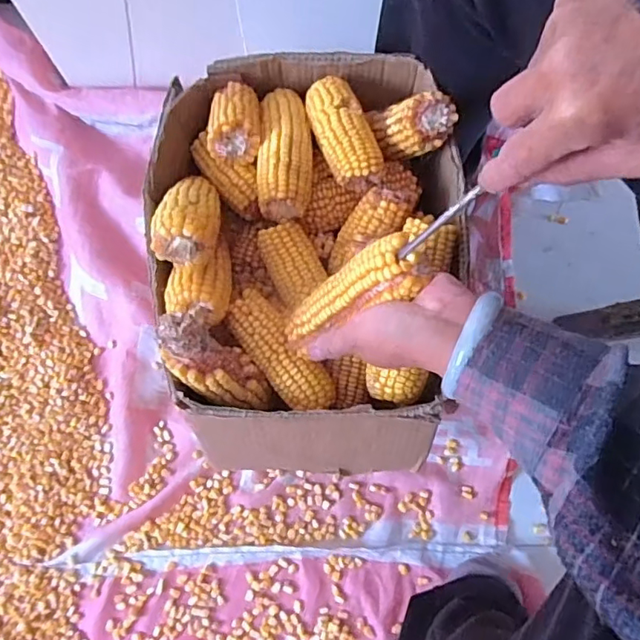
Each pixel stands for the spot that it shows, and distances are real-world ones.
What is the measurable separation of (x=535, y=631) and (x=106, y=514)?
0.508m

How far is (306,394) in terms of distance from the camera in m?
0.442

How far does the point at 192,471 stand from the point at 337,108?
0.444m

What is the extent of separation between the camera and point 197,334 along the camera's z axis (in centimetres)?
38.7

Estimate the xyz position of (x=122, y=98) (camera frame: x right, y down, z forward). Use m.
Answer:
(-0.260, -0.292, 0.701)

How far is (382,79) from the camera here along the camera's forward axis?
505mm

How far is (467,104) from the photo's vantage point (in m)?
0.492

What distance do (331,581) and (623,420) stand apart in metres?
0.453

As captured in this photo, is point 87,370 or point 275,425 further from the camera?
point 87,370

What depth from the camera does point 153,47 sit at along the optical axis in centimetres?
67.0

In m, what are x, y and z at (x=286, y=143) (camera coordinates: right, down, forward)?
(-0.030, -0.156, 0.470)

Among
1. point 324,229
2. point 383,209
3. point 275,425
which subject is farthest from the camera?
point 324,229

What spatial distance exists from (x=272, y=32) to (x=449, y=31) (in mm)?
333

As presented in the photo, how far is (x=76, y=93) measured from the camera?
71.4 centimetres

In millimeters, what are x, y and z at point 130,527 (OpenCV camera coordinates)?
(-222, 243, 624)

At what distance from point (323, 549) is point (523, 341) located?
0.428 metres

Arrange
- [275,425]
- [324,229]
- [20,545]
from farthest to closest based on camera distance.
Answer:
[20,545], [324,229], [275,425]

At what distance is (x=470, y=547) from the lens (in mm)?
625

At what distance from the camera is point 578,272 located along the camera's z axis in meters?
0.695

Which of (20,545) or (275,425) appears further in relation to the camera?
(20,545)

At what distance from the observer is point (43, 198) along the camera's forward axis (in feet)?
2.389

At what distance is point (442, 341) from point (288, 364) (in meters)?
0.157
